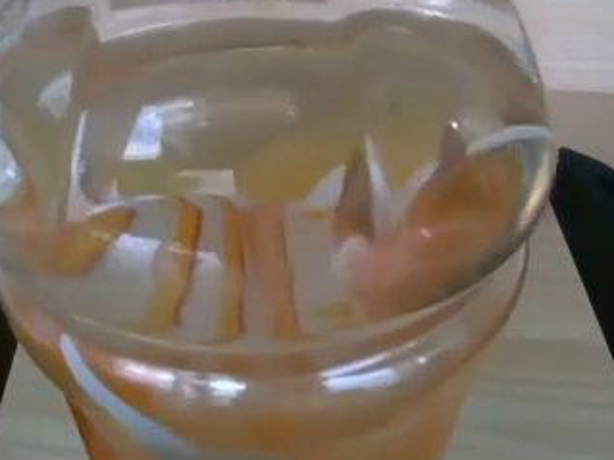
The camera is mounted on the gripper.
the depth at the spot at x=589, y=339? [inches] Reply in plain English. From the viewpoint of this photo, the spot at x=589, y=339 is 11 inches away.
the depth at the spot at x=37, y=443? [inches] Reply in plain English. From the viewpoint of this photo, the spot at x=37, y=443 is 9 inches away.
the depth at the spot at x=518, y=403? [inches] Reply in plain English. From the viewpoint of this photo, the spot at x=518, y=403 is 10 inches away.
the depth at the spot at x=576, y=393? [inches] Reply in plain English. From the viewpoint of this photo, the spot at x=576, y=393 is 10 inches away.
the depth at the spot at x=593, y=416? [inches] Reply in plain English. From the viewpoint of this photo, the spot at x=593, y=416 is 10 inches away.
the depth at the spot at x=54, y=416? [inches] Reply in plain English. From the viewpoint of this photo, the spot at x=54, y=416 is 9 inches away.
